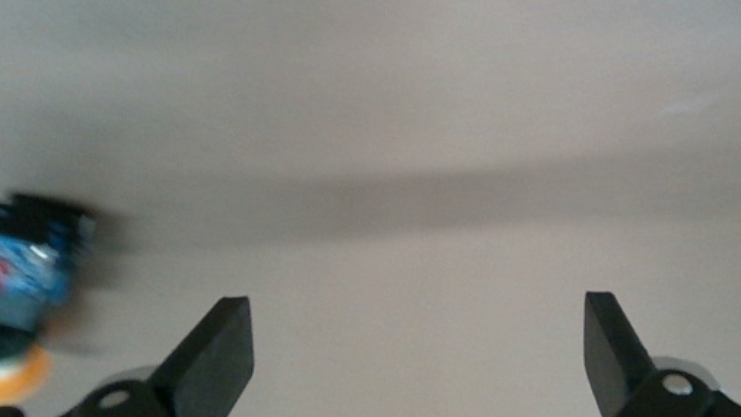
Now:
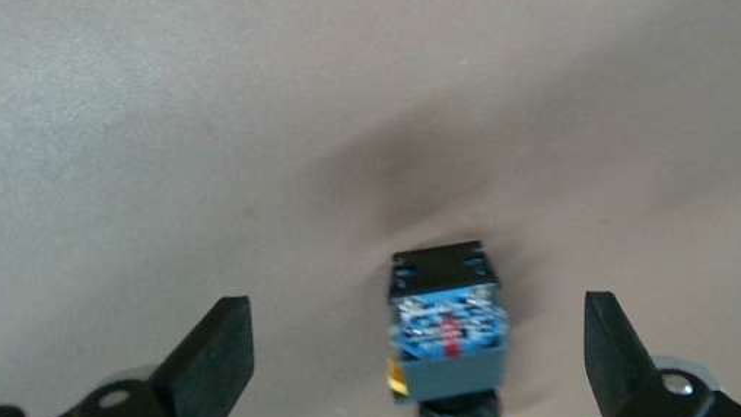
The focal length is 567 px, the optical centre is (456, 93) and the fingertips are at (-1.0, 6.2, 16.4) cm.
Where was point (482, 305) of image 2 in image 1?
[34, 262]
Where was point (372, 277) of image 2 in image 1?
out of view
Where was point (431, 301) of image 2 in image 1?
out of view
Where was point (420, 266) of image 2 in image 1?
[15, 211]
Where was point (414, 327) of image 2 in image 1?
out of view
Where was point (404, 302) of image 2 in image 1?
out of view
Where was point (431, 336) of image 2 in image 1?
out of view
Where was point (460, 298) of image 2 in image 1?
[17, 249]
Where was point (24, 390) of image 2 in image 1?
out of view
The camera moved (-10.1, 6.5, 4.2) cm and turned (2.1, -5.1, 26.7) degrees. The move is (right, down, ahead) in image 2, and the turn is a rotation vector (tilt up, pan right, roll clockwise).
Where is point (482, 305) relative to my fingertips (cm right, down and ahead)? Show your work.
In image 1: (34, 262)
Lens distortion: small
Without the rotation = (34, 262) rotated by (-2.1, 5.1, -26.7) degrees = (218, 430)
Shift in x = 218 - 482 = -264 px
Pixels from centre = 218 - 456 = -238 px
Depth = (focal length * move right - pixels from centre * move ahead) / shift = (567 * (-10.1) - (-238) * 4.2) / (-264) = (-5726.7 - (-999.6)) / (-264) = -4727.1 / (-264) = 17.9 cm
Right of the camera = (x - centre x) * depth / focal length = (482 - 456) * 17.9 / 567 = 0.8 cm
Down from the camera = (y - centre y) * depth / focal length = (305 - 93) * 17.9 / 567 = 6.7 cm
Offset = (right, down, depth) - fingertips = (0.8, 6.7, 17.9) - (-1.0, 6.2, 16.4) = (1.8, 0.5, 1.5) cm
Between the fingers? maybe
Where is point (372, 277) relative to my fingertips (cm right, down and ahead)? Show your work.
In image 1: out of view, so can't triangulate
Depth ≈ 19.8 cm
Right of the camera = (x - centre x) * depth / focal length = (372 - 456) * 19.8 / 567 = -2.9 cm
Down from the camera = (y - centre y) * depth / focal length = (277 - 93) * 19.8 / 567 = 6.4 cm
Offset = (right, down, depth) - fingertips = (-2.9, 6.4, 19.8) - (-1.0, 6.2, 16.4) = (-1.9, 0.2, 3.4) cm
Between the fingers? no
